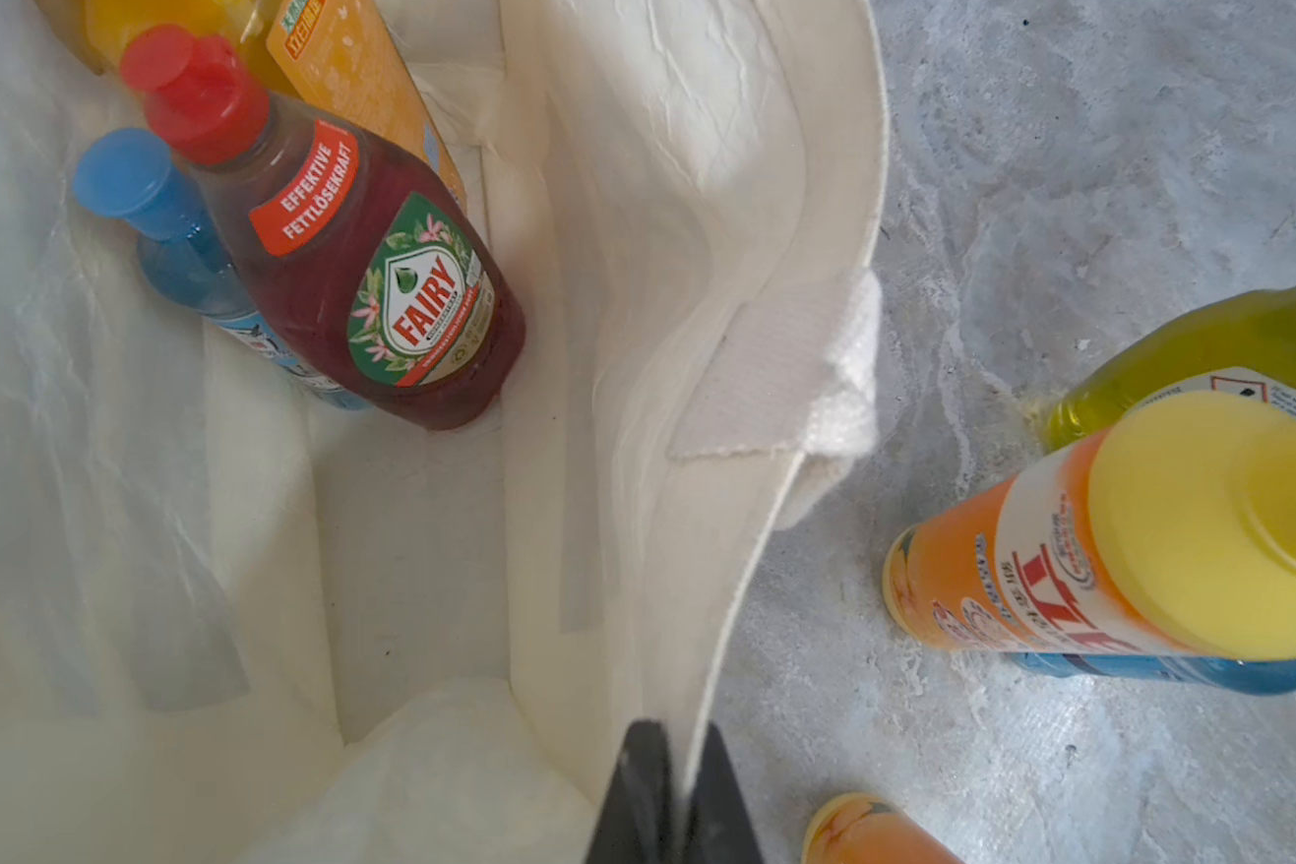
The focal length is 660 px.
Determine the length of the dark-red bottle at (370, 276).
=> 7 inches
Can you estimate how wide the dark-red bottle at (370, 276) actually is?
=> 3 inches
